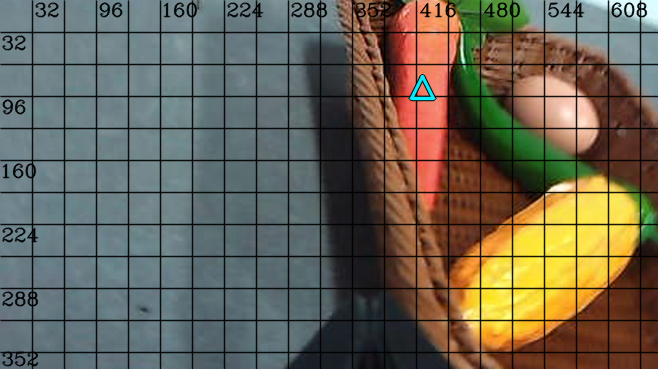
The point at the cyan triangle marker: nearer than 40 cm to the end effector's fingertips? yes
